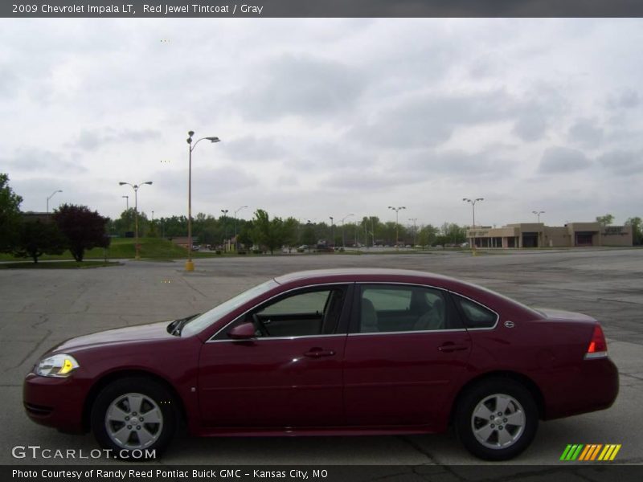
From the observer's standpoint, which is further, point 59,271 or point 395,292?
point 59,271

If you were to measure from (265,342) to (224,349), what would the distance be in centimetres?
32

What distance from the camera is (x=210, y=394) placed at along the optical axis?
167 inches

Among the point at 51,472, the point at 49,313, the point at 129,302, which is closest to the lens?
the point at 51,472

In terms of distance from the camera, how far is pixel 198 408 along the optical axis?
4266 mm

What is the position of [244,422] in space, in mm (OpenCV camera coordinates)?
(-593, 1400, 4285)

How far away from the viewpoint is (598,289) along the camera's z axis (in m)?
20.5

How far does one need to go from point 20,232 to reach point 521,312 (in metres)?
47.3

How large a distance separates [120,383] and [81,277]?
83.7 feet

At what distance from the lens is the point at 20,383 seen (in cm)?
666

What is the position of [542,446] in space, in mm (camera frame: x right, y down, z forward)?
(1906, 1774, 4793)

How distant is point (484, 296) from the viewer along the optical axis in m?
4.69

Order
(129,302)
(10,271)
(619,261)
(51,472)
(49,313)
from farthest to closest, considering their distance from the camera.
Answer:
(619,261)
(10,271)
(129,302)
(49,313)
(51,472)

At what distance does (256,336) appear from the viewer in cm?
441

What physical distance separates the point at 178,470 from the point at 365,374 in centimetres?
158

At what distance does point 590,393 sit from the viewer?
4.52 meters

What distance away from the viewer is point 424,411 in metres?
4.35

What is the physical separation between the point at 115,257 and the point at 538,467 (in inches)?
3090

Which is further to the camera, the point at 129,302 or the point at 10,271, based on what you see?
the point at 10,271

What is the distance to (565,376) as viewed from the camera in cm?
447

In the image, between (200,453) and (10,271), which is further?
(10,271)

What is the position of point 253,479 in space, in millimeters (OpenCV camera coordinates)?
(-490, 1725, 4004)

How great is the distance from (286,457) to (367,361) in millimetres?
1033
